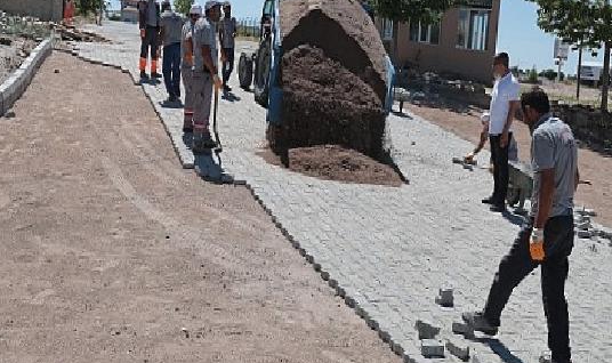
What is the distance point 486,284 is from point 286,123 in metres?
4.57

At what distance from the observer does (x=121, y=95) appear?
14.4 meters

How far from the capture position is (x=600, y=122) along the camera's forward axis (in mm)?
23031

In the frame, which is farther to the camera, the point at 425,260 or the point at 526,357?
the point at 425,260

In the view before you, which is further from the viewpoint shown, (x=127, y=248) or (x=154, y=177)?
(x=154, y=177)

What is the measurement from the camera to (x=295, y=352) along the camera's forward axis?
5149 mm

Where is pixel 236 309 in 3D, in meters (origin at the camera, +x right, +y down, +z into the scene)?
(-0.48, 0.90, 5.75)

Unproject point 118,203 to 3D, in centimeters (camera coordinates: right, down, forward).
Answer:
(-185, 22, 809)

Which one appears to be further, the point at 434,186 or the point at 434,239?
the point at 434,186

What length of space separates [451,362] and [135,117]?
27.5 feet

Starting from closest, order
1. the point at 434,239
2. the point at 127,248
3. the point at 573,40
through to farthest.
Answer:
1. the point at 127,248
2. the point at 434,239
3. the point at 573,40

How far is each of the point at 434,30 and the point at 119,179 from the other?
71.4 ft

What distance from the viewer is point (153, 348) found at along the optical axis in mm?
4968

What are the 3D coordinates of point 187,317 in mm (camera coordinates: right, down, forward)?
(-789, 911, 5496)

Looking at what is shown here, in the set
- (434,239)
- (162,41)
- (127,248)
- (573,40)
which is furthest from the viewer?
(573,40)

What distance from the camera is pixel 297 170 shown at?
1028 centimetres

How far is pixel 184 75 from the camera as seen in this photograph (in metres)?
10.7

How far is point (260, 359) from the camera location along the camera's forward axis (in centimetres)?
500

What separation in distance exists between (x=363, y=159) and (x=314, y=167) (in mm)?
736

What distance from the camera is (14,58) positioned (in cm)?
1599

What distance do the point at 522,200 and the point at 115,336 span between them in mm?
6107

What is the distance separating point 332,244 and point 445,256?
1.08 metres

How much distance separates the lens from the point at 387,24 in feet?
97.2
